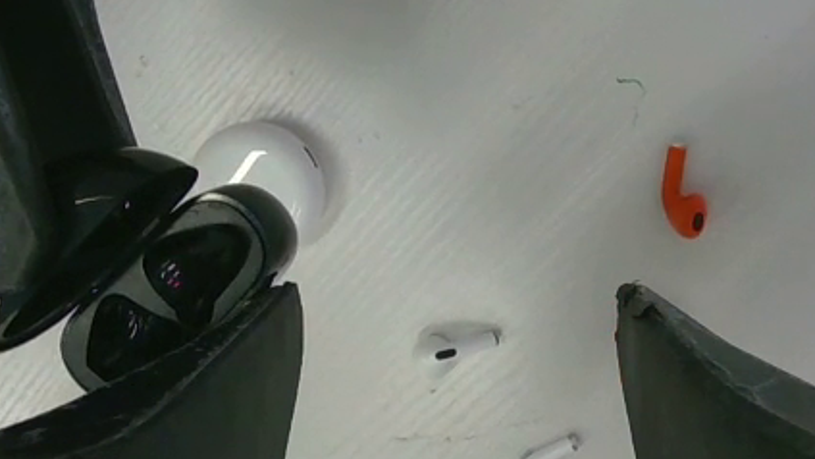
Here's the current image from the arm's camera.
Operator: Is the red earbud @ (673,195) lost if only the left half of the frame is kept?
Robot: yes
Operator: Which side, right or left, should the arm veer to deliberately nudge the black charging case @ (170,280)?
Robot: left
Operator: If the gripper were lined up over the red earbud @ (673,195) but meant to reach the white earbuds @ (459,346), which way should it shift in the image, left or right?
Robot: left
